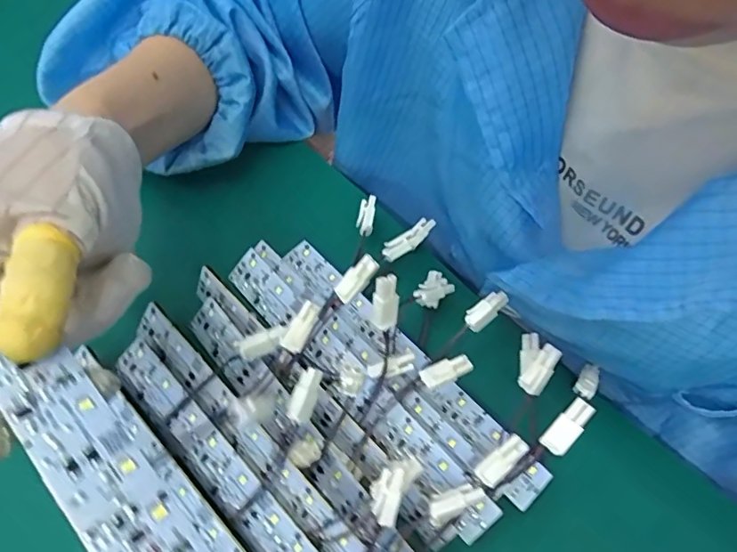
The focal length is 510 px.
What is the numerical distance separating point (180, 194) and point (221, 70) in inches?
3.55

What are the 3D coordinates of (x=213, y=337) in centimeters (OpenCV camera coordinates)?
(-8.7, 3.5, 28.3)

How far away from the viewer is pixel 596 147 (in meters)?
0.218

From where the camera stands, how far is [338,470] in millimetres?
245

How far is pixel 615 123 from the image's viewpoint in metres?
0.206

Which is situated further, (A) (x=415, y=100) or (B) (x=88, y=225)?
(A) (x=415, y=100)

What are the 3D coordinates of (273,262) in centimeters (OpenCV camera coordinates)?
(-5.7, -0.8, 30.5)

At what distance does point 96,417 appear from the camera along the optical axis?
156 millimetres

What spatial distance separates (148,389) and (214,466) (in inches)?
2.18

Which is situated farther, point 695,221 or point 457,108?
point 457,108

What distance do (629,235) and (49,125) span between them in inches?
9.82

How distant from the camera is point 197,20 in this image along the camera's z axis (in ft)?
1.023

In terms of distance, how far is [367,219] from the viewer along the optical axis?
12.76 inches

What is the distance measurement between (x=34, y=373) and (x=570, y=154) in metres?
0.231

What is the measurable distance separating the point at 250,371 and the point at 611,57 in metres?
0.220

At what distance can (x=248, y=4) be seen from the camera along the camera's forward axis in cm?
32.5

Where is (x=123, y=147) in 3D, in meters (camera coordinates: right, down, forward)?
(-0.106, -0.055, 0.218)

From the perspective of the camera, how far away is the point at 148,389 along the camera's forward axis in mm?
266

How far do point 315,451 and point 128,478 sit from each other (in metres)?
0.103

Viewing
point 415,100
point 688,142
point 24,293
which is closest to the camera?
point 24,293

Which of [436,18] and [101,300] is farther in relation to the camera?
[436,18]

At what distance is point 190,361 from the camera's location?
0.268 meters

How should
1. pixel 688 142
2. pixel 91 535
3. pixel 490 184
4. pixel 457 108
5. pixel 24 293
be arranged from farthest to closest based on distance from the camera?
pixel 457 108
pixel 490 184
pixel 688 142
pixel 24 293
pixel 91 535
